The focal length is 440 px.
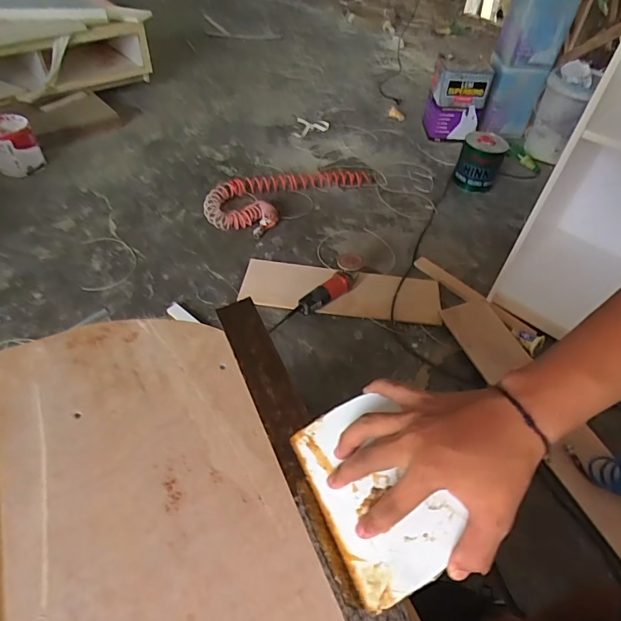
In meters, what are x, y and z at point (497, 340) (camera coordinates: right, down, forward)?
(0.594, 0.095, 1.391)

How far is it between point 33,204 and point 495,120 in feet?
7.204

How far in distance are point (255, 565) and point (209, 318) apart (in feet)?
3.717

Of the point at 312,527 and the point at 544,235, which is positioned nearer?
the point at 312,527

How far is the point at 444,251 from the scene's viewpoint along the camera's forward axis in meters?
1.682

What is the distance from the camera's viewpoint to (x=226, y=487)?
0.388m

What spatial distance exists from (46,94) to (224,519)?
100.57 inches

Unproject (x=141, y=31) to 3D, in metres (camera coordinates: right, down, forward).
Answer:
(-0.918, -1.519, 2.385)

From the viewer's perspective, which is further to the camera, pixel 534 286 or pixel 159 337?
pixel 534 286

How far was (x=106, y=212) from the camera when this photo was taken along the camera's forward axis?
176.8 centimetres

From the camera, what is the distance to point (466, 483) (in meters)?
0.299

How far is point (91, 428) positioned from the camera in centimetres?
41.9

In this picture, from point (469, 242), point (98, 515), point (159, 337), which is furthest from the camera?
point (469, 242)

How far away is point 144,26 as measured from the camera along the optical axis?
233.2cm

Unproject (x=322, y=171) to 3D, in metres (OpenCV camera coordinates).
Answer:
(0.053, -0.632, 2.000)

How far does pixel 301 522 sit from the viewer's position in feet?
1.216

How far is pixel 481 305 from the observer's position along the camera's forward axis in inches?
57.82

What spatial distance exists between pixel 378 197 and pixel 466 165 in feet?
1.396

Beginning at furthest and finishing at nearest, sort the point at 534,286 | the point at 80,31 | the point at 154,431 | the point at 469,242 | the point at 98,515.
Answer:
the point at 80,31 → the point at 469,242 → the point at 534,286 → the point at 154,431 → the point at 98,515

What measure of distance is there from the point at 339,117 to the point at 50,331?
1.803m

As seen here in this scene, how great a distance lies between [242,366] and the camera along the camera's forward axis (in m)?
0.471

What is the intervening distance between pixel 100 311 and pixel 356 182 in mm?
1196

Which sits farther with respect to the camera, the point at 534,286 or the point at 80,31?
the point at 80,31
